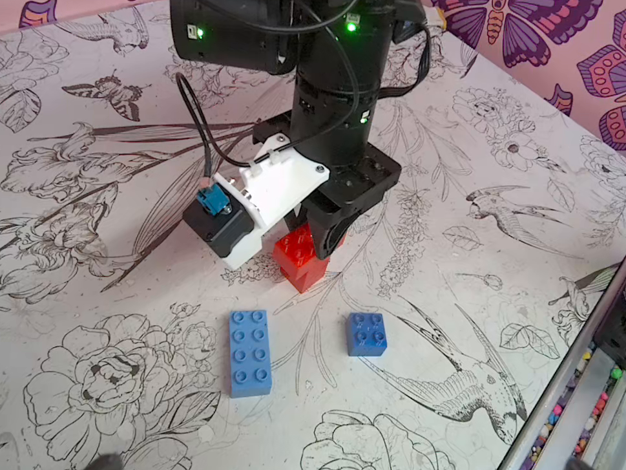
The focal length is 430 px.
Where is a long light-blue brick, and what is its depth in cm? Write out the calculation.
Pixel: (251, 354)
Endpoints: (247, 311), (251, 396)
Span in pixels = √((251 - 247)² + (396 - 311)²) = 85 px
Physical span ≈ 6.6 cm
Distance = focal length × physical span / span in pixels = 430 × 6.6 / 85 = 33.4 cm
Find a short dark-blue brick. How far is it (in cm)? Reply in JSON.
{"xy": [367, 335], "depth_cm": 38.6}
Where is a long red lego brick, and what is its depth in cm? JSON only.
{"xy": [294, 248], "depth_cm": 37.9}
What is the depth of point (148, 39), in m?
0.592
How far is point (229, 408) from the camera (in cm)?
34.5
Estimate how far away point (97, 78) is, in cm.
52.5
